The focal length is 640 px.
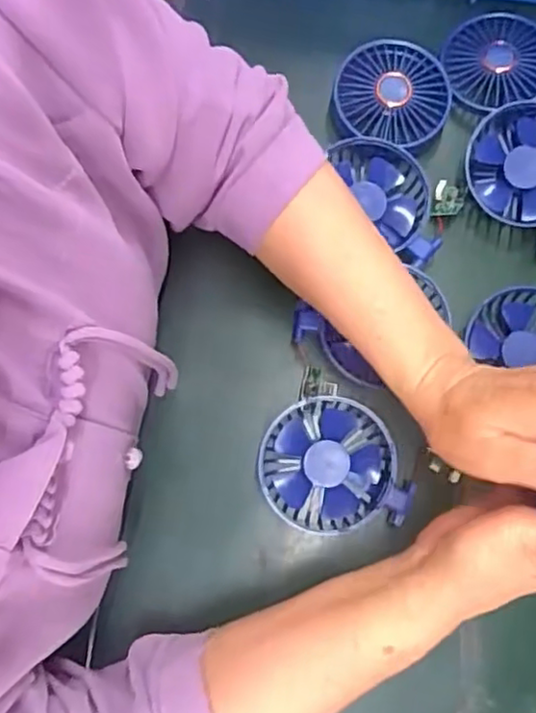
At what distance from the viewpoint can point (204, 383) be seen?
1.537 feet

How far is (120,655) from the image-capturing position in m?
0.423

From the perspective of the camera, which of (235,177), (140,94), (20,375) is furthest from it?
(235,177)

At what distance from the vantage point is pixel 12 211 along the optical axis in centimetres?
24.2

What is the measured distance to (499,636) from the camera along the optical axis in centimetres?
42.1

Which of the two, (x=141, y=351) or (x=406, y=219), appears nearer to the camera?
(x=141, y=351)

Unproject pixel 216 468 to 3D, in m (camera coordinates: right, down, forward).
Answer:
(-0.036, 0.079, 0.462)

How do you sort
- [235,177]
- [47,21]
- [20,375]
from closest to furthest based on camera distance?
[47,21] → [20,375] → [235,177]

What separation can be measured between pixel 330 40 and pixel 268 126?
0.727 ft

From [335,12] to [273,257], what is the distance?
256 mm

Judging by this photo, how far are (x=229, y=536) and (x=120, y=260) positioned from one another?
0.221m

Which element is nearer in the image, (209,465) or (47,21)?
(47,21)

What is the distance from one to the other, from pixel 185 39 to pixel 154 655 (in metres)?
0.345

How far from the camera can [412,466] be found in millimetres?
451

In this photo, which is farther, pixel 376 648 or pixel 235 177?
pixel 235 177

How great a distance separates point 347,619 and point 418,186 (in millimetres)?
295

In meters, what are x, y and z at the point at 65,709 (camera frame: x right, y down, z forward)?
(-0.098, 0.174, 0.326)

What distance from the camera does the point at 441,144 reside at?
1.602ft

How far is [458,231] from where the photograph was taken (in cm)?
47.0

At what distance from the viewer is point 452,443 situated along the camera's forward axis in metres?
0.312

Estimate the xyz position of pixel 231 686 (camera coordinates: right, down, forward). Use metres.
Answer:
(-0.019, 0.174, 0.342)

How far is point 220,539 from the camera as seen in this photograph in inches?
17.74

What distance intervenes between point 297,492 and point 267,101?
248mm
